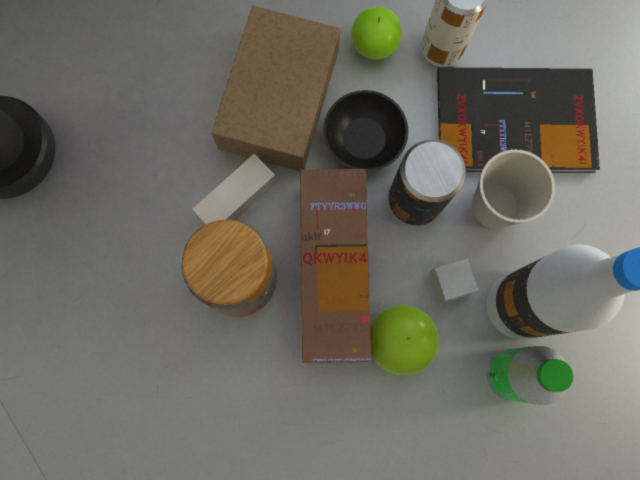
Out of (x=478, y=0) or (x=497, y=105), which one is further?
(x=497, y=105)

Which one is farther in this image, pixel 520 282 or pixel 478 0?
pixel 478 0

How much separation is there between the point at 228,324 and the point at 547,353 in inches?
13.60

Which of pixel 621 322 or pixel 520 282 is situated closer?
pixel 520 282

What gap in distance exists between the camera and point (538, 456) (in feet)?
2.49

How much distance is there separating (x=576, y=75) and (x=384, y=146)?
24.9cm

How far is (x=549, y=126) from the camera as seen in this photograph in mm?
818

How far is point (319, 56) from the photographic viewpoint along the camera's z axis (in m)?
0.78

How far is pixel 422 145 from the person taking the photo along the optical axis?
698 millimetres

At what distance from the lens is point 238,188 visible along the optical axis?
0.78m

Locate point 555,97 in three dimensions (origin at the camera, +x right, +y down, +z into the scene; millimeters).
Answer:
(283, -171, 825)

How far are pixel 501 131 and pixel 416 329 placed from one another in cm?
26.9

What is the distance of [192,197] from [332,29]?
9.98 inches

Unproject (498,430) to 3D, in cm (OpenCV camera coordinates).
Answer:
(19.9, 21.2, 76.5)

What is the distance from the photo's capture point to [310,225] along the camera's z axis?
0.73m

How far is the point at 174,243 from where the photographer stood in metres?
0.80

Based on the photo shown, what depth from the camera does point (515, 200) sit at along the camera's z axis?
810 millimetres
